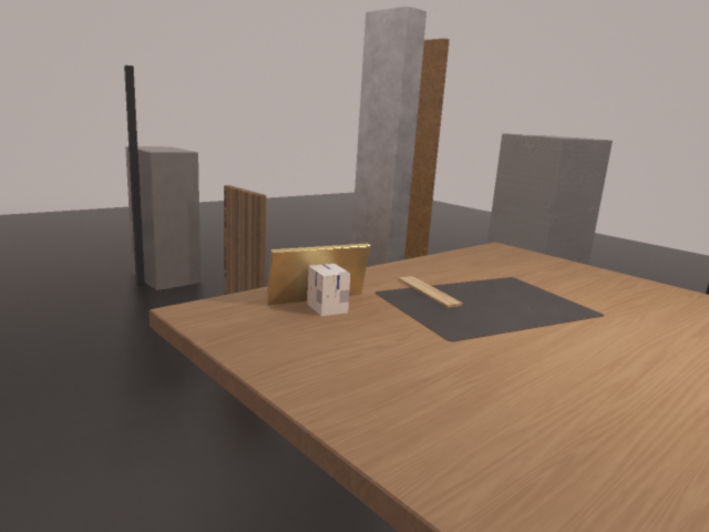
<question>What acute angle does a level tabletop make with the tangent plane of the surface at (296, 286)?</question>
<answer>79°</answer>
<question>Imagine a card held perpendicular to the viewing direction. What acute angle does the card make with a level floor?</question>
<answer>74°</answer>
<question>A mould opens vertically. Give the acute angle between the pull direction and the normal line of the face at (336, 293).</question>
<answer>90°</answer>
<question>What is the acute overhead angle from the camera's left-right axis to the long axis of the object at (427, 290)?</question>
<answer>63°</answer>
